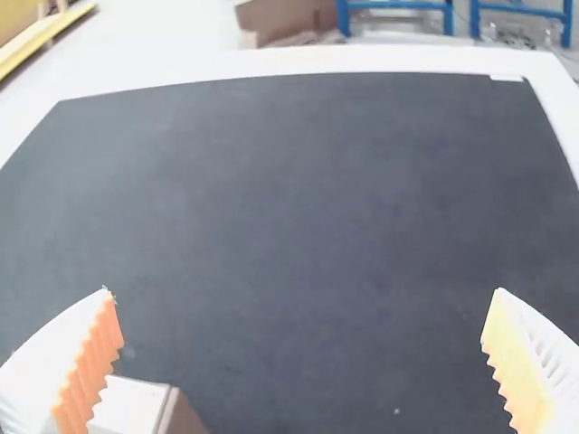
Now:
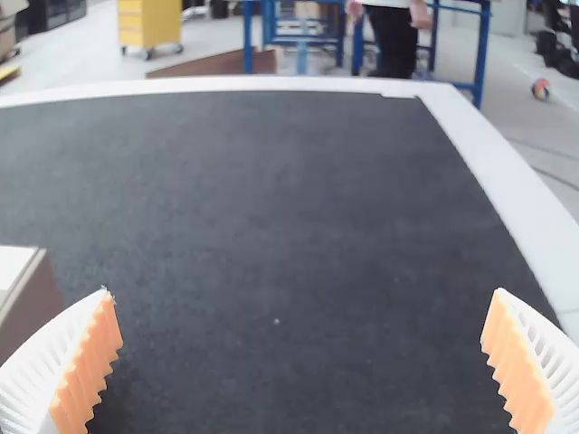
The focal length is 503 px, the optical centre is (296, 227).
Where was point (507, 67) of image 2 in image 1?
out of view
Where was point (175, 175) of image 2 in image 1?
[280, 206]
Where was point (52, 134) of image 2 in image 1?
[138, 135]
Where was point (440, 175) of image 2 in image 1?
[549, 204]
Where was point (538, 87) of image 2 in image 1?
out of view
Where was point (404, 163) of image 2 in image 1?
[515, 185]
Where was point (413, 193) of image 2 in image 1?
[524, 233]
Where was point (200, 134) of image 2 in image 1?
[302, 140]
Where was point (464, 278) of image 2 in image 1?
hidden
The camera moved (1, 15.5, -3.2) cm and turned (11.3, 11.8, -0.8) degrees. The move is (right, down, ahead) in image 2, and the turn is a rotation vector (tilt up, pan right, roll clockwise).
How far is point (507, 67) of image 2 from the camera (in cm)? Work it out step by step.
Same point in image 1: out of view, so can't triangulate
Depth by eye ≈ 495.4 cm
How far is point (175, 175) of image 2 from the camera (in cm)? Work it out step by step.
Same point in image 1: (280, 206)
Lens distortion: small
Corrected for the turn = (280, 206) rotated by (-11.3, -11.8, 0.8) degrees = (173, 306)
Parallax in y = 306 - 175 = 131 px
Pixels from centre = 306 - 227 = 79 px
Depth = (focal length × move down - pixels from centre × move ahead) / parallax = (503 × 15.5 - 79 × (-3.2)) / 131 = (7796.5 - (-252.8)) / 131 = 8049.3 / 131 = 61.4 cm
